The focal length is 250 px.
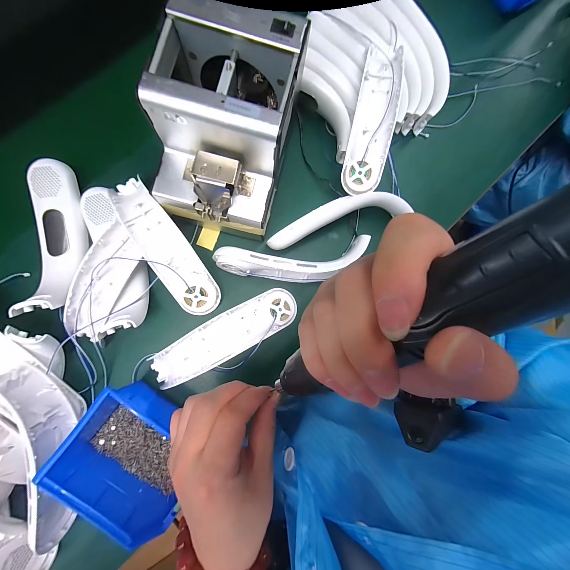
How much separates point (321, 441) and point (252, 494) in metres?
0.103

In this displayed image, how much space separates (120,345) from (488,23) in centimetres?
82.0

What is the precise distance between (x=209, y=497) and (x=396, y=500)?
13.8 cm

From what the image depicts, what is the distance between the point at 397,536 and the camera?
0.511 feet

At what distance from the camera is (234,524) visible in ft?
0.539

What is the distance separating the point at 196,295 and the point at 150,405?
14.1 cm

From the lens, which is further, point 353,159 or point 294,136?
point 294,136

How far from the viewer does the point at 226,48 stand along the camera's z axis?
0.239 metres

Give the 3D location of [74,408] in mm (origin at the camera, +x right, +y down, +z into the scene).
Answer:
(-245, 143, 291)

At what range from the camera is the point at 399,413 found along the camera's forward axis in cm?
19.6

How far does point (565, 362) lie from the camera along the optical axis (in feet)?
0.684

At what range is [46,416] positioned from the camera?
269mm

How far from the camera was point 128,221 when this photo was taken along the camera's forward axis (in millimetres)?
294

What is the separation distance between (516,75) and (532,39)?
3.81 inches

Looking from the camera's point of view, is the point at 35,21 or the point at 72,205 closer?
the point at 72,205

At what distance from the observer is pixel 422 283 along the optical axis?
88mm

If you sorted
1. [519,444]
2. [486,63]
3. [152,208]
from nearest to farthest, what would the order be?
[519,444] < [152,208] < [486,63]

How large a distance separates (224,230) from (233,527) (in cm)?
30.2

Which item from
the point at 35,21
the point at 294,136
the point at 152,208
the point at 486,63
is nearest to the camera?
the point at 152,208

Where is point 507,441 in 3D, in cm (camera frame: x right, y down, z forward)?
(15.0, 10.6, 16.9)

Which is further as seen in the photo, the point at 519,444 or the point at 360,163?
the point at 360,163

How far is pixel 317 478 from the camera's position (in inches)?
9.29

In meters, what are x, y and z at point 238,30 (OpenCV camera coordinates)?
(-0.042, -0.228, 0.224)
